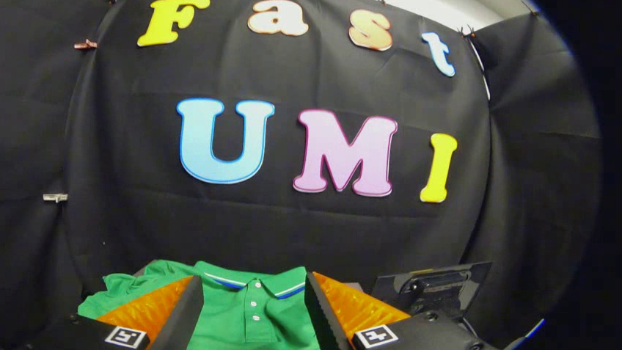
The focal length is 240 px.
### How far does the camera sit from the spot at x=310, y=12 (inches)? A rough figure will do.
about 29 inches

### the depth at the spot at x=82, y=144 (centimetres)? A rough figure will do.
about 58 centimetres

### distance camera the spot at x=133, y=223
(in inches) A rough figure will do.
about 26 inches

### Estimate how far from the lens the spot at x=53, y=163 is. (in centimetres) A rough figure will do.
about 48 centimetres

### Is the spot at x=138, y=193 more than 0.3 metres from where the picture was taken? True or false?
true

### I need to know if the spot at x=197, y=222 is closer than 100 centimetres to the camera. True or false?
true

